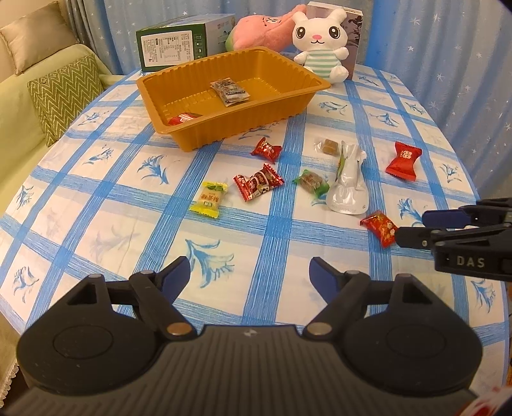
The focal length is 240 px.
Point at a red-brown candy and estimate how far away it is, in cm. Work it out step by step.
Position in the image: (257, 184)
Endpoints: (239, 190), (276, 171)
Span in the image = √((276 − 239)² + (190 − 171)²) = 42 px
Actual span ≈ 5.1 cm
Depth = focal length × actual span / span in the image = 240 × 5.1 / 42 = 29.1 cm
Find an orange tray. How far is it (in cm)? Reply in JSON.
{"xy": [320, 84], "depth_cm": 34.4}
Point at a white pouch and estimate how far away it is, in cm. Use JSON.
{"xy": [348, 182], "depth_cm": 26.7}
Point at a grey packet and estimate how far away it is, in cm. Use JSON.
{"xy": [230, 91], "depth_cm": 38.8}
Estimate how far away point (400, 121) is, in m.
0.396
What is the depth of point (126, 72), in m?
1.118
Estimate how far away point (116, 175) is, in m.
0.303
